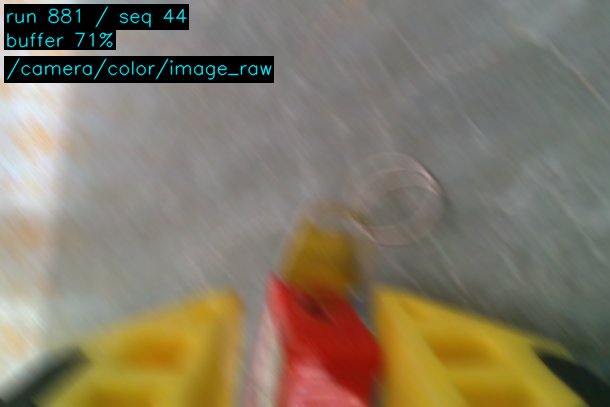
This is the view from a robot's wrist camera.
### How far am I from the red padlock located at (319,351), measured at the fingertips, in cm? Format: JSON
{"answer_cm": 1.6}

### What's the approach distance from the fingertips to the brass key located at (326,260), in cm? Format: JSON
{"answer_cm": 1.4}

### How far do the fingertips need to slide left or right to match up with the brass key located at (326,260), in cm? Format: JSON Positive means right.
{"right_cm": 0.5}

